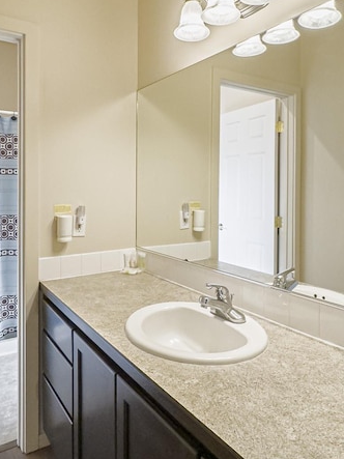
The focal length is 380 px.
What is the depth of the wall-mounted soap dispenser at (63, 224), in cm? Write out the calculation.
Opposite edges: (63, 205), (63, 243)
True size ~ 19.2 cm
Size in pixels = 243 - 205 = 38 px
Depth = focal length * true size / size in pixels = 380 * 19.2 / 38 = 192.0 cm
